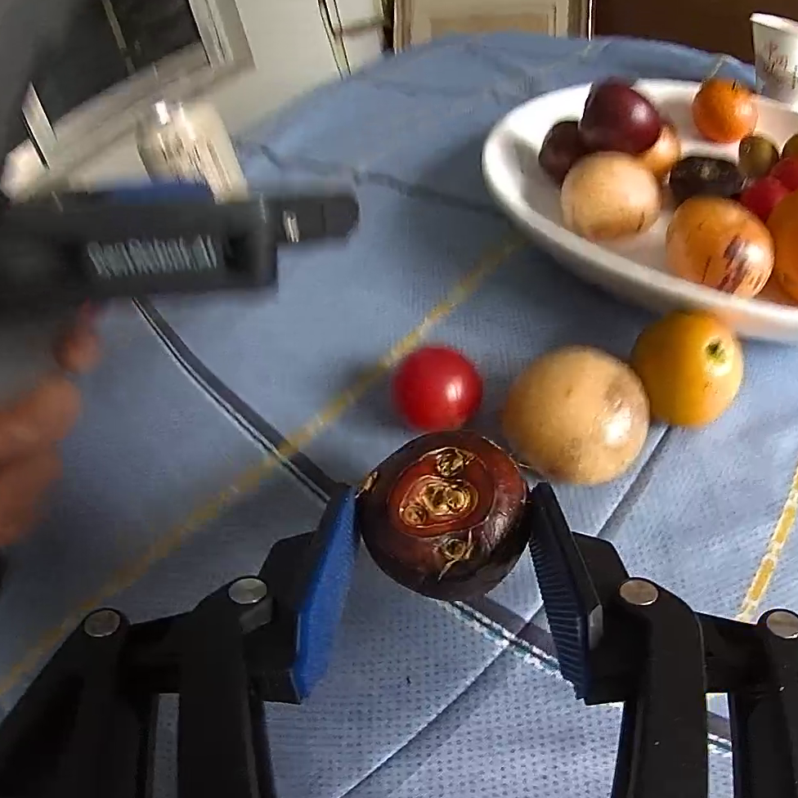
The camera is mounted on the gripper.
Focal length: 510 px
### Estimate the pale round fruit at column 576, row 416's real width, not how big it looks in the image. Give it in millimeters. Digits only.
43

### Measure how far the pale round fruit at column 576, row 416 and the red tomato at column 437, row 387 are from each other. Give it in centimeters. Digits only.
4.6

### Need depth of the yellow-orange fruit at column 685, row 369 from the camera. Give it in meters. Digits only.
0.135

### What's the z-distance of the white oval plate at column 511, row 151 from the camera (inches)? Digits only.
10.1

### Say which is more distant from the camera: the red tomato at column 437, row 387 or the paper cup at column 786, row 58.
paper cup

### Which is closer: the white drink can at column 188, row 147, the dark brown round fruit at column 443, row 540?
dark brown round fruit

